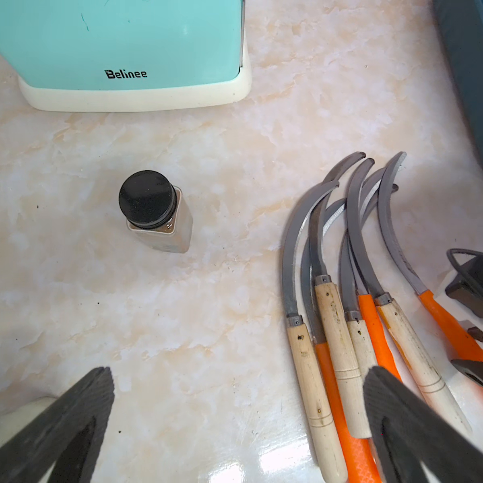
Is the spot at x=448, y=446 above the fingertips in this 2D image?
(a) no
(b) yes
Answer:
(a) no
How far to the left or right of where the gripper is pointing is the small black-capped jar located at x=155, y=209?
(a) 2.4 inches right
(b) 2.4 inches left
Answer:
(b) 2.4 inches left
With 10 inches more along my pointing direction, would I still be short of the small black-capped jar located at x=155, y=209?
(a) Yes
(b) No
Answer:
(b) No
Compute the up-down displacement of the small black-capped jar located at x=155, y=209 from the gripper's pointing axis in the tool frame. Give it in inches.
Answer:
0.3 inches up.
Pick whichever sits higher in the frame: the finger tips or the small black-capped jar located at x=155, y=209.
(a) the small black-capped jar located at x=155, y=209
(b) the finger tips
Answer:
(a) the small black-capped jar located at x=155, y=209
